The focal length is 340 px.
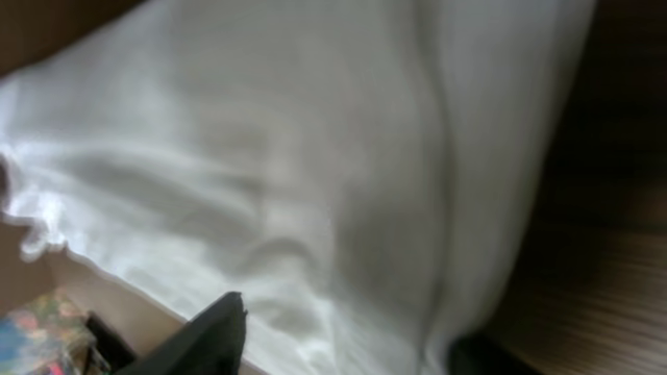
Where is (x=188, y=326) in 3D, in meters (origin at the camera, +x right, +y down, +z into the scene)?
(-0.030, 0.029, 0.071)

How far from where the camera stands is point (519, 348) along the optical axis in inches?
3.32

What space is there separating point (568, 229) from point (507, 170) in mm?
17

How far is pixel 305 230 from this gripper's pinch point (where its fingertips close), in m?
0.026

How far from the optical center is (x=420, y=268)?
0.292 feet

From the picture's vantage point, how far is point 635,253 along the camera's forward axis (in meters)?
0.062

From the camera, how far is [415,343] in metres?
0.101

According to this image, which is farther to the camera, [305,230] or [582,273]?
[305,230]

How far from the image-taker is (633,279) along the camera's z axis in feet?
0.208

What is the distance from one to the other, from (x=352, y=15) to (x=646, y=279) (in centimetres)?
7.8

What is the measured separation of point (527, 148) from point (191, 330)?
7.7cm

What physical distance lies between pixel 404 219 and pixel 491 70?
4.0cm

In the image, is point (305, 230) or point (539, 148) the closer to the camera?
point (539, 148)

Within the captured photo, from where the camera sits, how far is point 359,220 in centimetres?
9.5

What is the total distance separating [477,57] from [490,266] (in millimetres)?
48

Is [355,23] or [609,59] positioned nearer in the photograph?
[609,59]

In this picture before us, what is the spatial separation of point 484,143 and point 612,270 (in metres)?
0.034

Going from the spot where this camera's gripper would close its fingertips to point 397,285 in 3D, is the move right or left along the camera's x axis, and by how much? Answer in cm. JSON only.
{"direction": "right", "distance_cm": 1.9}

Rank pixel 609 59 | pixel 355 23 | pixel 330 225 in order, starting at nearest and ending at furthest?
pixel 609 59, pixel 355 23, pixel 330 225

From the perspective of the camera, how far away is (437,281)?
0.288 ft

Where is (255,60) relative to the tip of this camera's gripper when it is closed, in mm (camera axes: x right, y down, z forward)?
(-21, -70, 0)

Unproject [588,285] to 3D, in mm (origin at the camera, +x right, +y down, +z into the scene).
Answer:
(53, 21, 69)

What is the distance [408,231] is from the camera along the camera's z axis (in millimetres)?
87

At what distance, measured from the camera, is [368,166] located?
87mm

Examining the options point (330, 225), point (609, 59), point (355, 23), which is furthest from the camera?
point (330, 225)

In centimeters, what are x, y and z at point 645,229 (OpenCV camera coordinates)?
(5.6, 0.8, 5.9)
